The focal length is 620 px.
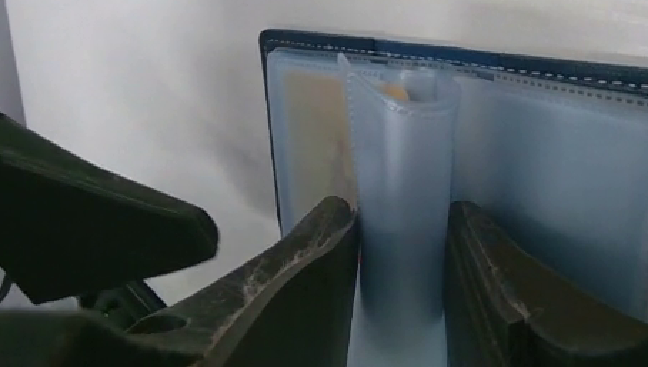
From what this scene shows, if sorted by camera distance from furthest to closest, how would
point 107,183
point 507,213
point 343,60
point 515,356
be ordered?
1. point 107,183
2. point 343,60
3. point 507,213
4. point 515,356

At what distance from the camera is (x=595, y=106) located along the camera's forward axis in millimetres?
113

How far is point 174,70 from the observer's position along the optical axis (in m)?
0.28

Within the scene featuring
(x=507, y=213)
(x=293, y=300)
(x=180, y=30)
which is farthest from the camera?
(x=180, y=30)

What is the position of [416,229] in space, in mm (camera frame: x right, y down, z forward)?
(19, 9, 127)

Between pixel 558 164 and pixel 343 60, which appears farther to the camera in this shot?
pixel 343 60

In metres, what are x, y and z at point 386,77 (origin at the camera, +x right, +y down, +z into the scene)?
(0.013, -0.022, 0.128)

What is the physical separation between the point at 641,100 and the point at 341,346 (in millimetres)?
77

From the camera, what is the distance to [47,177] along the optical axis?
7.45 inches

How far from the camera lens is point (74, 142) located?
18.00 inches

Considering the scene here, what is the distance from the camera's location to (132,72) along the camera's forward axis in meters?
0.33

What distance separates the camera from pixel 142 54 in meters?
0.31

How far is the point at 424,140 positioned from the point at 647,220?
45 millimetres

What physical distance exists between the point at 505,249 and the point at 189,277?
0.26m

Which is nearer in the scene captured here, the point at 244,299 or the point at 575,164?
the point at 244,299

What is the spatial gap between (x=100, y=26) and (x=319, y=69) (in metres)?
0.22

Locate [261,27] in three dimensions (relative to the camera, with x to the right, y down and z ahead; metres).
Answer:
(-0.021, -0.054, 0.216)

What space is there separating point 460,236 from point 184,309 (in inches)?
2.20

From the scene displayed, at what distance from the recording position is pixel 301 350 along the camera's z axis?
0.294 feet

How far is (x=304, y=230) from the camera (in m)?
0.12

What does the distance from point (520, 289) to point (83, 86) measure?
1.233 feet

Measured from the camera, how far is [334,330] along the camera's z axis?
12.1 centimetres

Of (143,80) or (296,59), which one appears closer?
(296,59)
